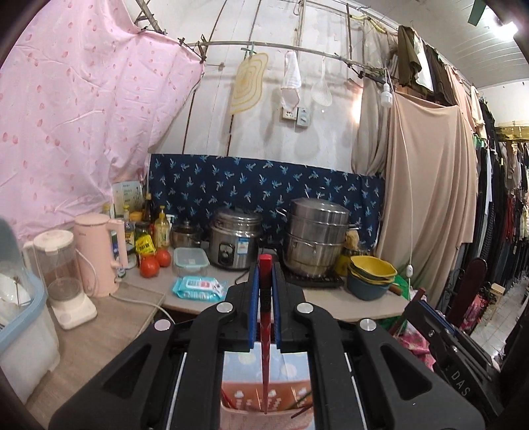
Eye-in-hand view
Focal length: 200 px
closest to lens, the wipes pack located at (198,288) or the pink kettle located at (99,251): pink kettle
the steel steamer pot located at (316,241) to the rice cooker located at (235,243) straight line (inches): 13.5
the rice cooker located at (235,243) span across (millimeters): 218
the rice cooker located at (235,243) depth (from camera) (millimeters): 867
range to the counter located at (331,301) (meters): 0.751
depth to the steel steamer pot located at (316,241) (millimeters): 804
